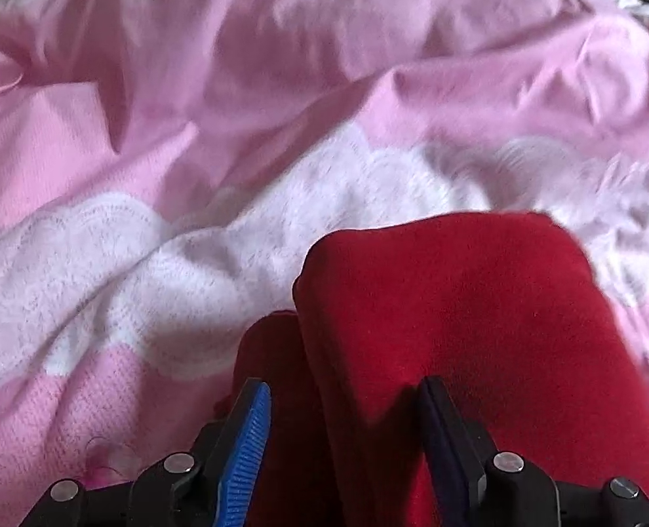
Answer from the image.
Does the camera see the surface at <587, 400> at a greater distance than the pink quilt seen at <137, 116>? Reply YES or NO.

NO

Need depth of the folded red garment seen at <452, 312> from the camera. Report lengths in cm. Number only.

12.5

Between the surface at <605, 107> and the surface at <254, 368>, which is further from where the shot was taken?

surface at <605, 107>

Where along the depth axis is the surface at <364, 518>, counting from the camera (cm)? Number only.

8.8

